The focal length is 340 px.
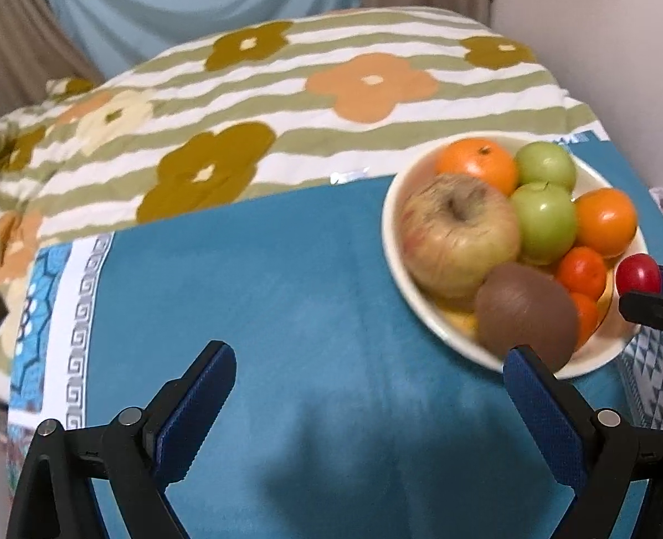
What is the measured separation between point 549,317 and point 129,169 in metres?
0.787

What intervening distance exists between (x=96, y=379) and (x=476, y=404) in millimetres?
273

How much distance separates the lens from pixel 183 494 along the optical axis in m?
0.168

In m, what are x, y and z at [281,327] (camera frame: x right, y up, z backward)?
(-0.033, -0.038, -0.220)

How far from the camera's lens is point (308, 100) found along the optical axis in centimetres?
65.0

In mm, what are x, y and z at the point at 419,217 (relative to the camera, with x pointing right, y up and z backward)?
(45, 27, -172)

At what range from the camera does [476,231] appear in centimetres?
15.9

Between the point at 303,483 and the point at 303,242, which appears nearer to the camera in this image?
the point at 303,483

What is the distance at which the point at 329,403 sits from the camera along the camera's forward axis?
0.628ft

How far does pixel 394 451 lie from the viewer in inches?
6.76

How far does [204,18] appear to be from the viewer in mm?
1047

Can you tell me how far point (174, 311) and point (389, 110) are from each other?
0.564 metres

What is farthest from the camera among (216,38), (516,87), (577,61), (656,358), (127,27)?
(127,27)

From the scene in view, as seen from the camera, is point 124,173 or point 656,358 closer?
point 656,358

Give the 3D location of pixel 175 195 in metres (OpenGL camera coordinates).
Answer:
(-0.293, 0.132, -0.577)

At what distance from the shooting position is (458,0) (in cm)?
99.2

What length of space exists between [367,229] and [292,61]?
71.8 cm

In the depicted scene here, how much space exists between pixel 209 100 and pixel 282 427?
77.8cm

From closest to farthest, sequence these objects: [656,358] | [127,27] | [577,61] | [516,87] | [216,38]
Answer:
1. [656,358]
2. [516,87]
3. [577,61]
4. [216,38]
5. [127,27]

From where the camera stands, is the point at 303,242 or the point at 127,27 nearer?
the point at 303,242

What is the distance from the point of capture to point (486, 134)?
24.4 cm

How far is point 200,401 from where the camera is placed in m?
0.088
